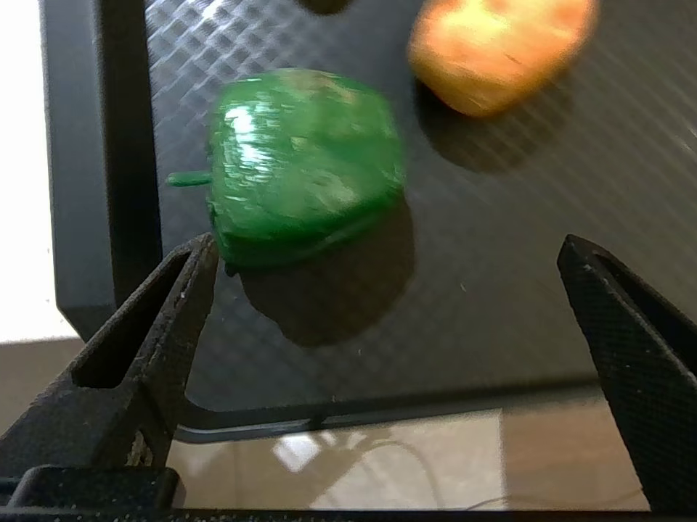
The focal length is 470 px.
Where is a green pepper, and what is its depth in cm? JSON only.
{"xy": [271, 204], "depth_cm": 16.3}
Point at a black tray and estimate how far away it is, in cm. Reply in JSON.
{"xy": [648, 158], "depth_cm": 24.6}
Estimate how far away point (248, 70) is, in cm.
23.5
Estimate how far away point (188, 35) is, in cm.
23.1
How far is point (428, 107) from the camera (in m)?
0.239
